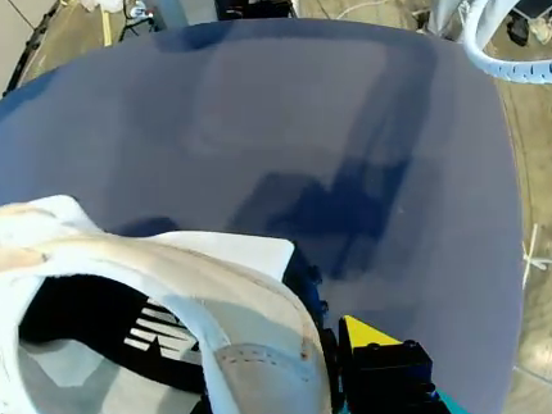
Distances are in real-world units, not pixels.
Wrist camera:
Prompt: distance from the spot at <308, 249> to the spot at <533, 251>? Reply in plain English.
Response: approx 67.1 inches

Prompt: From where this photo was taken, how far away is the spot at <308, 249>? Reply in plain English.
Response: Depth: 14.2 inches.

Prompt: I want to know how far the spot at <118, 57> is from the camera. Reply in plain English.
Response: Roughly 16.0 inches.

Prompt: Quick one: depth of the spot at <139, 187>? Reply in plain English.
Response: Around 14.7 inches.

Prompt: Say whether the spot at <134, 74> is located less than 30 inches from the camera that shot this. (yes/no)
Response: yes

Prompt: For the spot at <533, 251> and the spot at <315, 242>, whose distance to the camera is larger? Reply in plain English.
Response: The spot at <533, 251> is further away.

